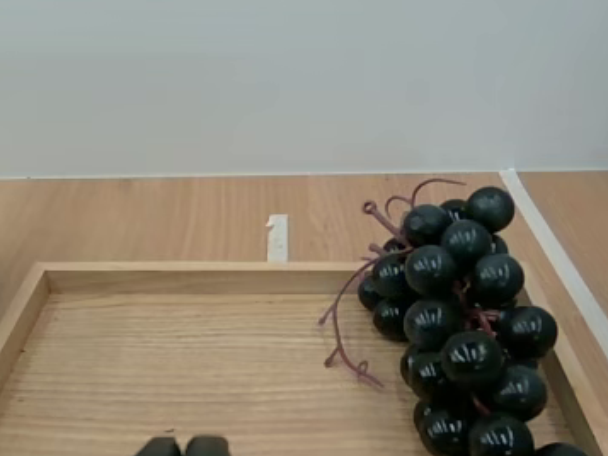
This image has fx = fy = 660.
point-to-point distance the surface at column 177, row 189–the wooden tray near column 138, row 381:
205 millimetres
the surface at column 94, row 308 depth:
337 millimetres
the wooden tray near column 138, row 381 depth:
291 millimetres
depth reading for the surface at column 361, row 94:
460 millimetres
the surface at column 104, row 157 or the surface at column 377, row 349 farther away:
the surface at column 104, row 157
depth of the surface at column 177, row 189:
471 millimetres
Euclidean the surface at column 97, row 342–the surface at column 399, row 332:
145 millimetres
the surface at column 399, row 332 depth (from camera):
308 millimetres
